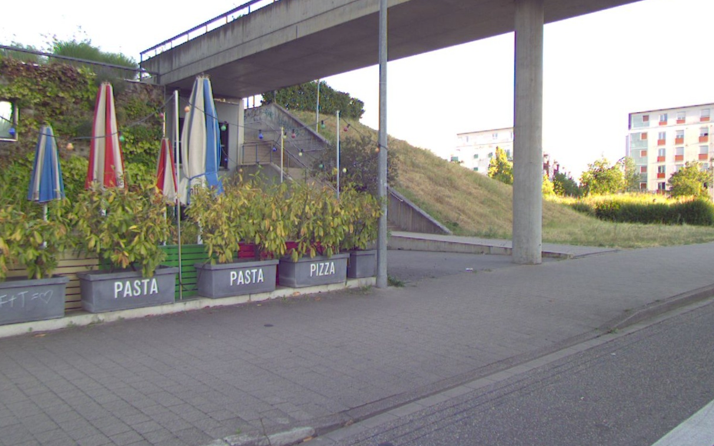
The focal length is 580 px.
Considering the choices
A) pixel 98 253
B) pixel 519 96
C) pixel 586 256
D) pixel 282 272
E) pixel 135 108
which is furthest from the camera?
pixel 135 108

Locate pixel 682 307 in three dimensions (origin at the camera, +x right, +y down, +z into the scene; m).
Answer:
(4.40, 1.10, 8.23)

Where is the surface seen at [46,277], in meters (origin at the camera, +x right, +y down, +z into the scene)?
(-3.16, 0.53, 5.81)

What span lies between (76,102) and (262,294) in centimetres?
1462

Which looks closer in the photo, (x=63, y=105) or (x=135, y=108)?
(x=63, y=105)

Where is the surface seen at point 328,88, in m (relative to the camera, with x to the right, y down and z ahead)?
(-1.48, -6.63, 29.62)

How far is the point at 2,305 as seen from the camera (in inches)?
218

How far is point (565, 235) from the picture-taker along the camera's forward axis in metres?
19.9

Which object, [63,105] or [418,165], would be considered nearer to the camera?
[63,105]

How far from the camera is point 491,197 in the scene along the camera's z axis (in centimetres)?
2692

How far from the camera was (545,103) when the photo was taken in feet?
41.5

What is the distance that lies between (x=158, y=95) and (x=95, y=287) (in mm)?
16300

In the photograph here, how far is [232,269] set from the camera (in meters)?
7.37

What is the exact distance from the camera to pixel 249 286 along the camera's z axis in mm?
7575

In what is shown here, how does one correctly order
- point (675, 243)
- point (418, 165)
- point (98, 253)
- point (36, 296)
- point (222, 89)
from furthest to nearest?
point (418, 165) → point (222, 89) → point (675, 243) → point (98, 253) → point (36, 296)

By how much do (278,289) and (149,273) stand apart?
75.9 inches

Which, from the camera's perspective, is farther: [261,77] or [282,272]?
[261,77]

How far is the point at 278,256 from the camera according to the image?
26.1 feet

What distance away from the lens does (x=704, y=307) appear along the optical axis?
837cm

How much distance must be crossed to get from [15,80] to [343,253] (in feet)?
47.7

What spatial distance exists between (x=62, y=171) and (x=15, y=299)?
1440 cm

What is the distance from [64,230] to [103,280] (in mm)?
658

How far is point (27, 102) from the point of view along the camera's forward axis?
17804 millimetres
